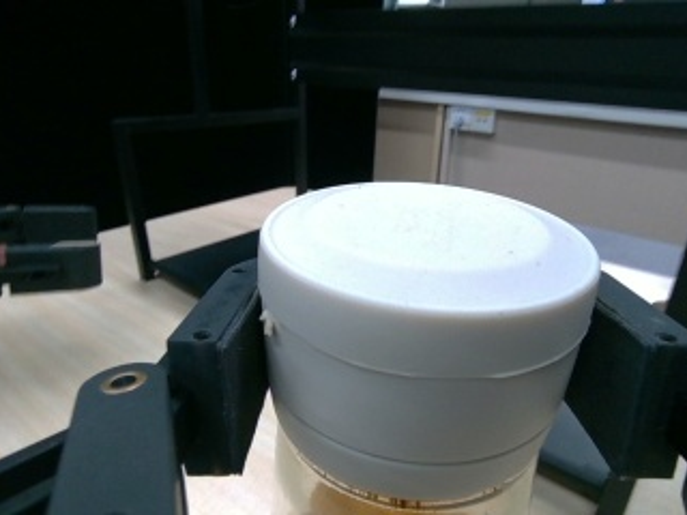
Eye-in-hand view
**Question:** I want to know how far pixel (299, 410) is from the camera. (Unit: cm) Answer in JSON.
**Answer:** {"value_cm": 8.1}

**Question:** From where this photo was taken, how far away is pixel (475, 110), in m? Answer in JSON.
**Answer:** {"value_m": 1.538}

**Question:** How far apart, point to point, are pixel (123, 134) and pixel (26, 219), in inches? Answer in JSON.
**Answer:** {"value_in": 4.3}

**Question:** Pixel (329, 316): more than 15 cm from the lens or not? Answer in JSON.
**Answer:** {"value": false}

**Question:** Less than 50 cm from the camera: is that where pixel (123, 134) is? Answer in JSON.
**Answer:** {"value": true}

